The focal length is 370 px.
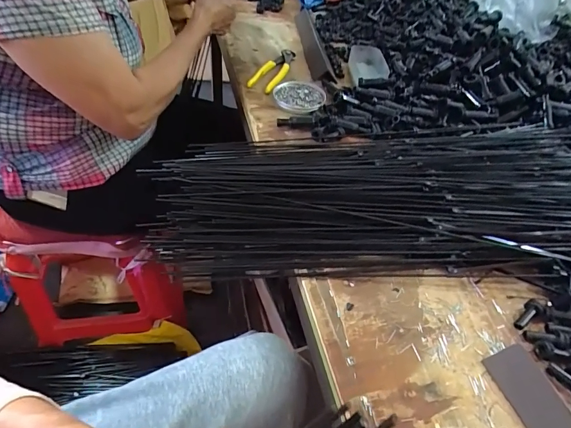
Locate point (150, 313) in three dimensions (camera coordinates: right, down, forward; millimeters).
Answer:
(-363, 269, 1002)

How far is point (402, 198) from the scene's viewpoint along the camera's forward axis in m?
0.44

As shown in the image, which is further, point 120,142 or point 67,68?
point 120,142

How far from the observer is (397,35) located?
0.82 metres

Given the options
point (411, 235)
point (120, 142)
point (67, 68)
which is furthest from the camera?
point (120, 142)

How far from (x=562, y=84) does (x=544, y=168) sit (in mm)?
302

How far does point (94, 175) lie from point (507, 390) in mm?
664

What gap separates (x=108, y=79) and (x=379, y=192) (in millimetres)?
412

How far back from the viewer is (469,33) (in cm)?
70.4

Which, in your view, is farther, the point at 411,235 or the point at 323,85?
the point at 323,85

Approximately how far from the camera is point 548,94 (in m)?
0.64

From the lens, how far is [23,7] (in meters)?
0.45

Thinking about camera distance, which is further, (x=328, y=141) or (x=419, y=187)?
(x=328, y=141)

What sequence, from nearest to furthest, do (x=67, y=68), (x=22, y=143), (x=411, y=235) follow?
(x=411, y=235) → (x=67, y=68) → (x=22, y=143)

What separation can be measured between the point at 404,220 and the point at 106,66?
453 mm

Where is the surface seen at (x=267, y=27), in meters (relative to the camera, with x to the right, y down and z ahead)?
(-0.042, -0.442, 0.883)

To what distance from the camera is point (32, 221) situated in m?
0.69

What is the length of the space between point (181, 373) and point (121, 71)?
0.43 m

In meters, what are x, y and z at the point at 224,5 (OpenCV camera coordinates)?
(-0.114, -0.387, 0.690)

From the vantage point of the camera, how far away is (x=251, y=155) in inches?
20.21

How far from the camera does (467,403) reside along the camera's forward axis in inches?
13.23

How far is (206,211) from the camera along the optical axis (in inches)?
16.85

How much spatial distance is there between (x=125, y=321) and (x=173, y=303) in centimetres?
13.0
